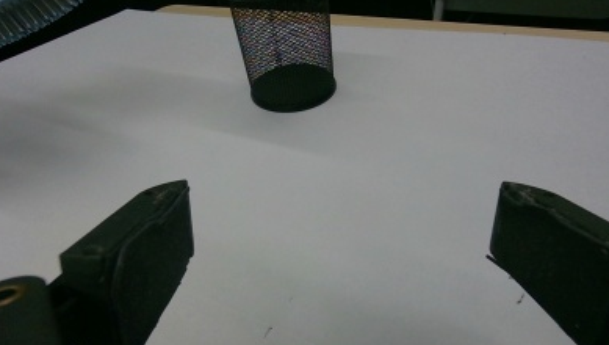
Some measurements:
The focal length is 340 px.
Question: Which of the spot at pixel x=606, y=195 and the spot at pixel x=190, y=54 is at the greater distance from the camera?
Answer: The spot at pixel x=190, y=54.

Question: Find the depth of the spot at pixel x=551, y=209. I need it in cm. Round it.
Answer: 7 cm.

Question: Give me the range from the camera to the spot at pixel x=374, y=254. I need it in cm. Round it.
Answer: 19 cm.

Question: The spot at pixel x=470, y=226 vs the spot at pixel x=548, y=154: is the first one farther from the camera?
Answer: No.

Question: camera to the spot at pixel x=171, y=234 distance pls
I need it in cm. Round it.
Answer: 7 cm.

Question: Based on this photo, what's the distance between the spot at pixel x=606, y=195 and the spot at pixel x=374, y=254? I need it in cm. Round it.
Answer: 15 cm.

